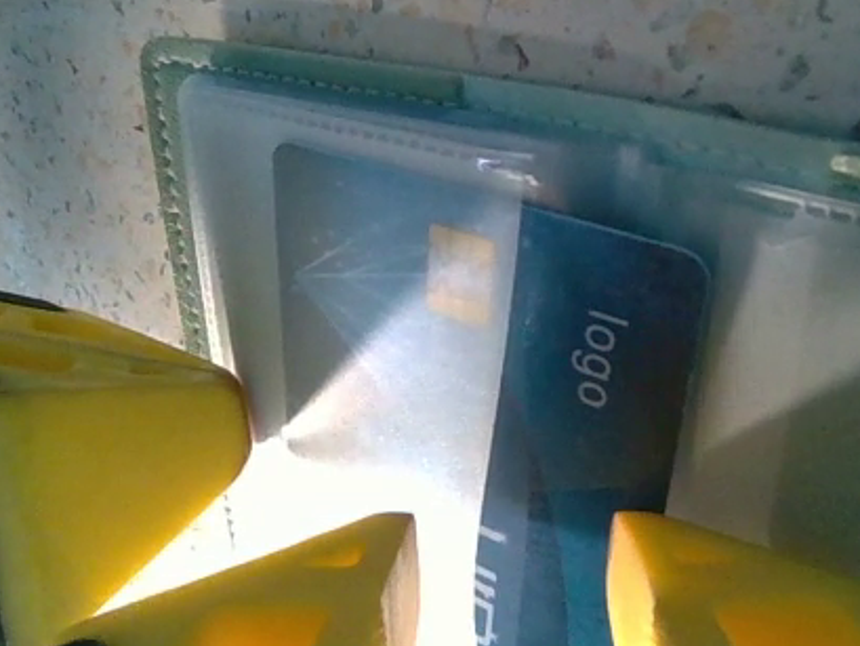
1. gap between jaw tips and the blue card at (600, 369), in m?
approx 0.024m
